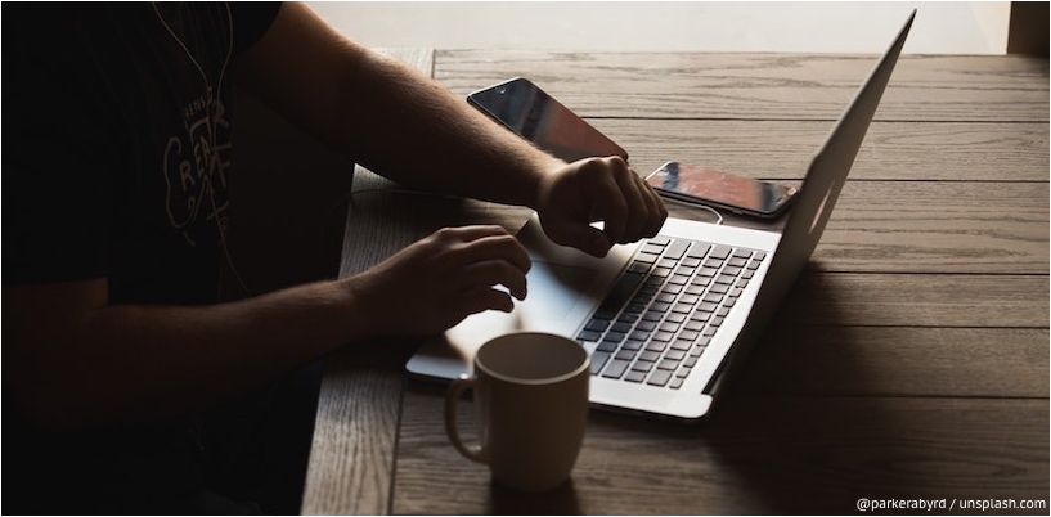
Along the camera's viewing axis, the white ceramic mug is 119 cm out.
Along the camera's viewing axis, the laptop keyboard is 143 cm out.
Along the camera's viewing axis, the silver laptop is 146 cm out.
Along the camera's viewing axis, the smartphone seen at (x=543, y=121) is 173 cm out.
The estimated width of the white ceramic mug is 9 cm.
The overall length of the smartphone seen at (x=543, y=121) works out to 14 cm.
The physical length of the silver laptop comes to roughly 42 cm.
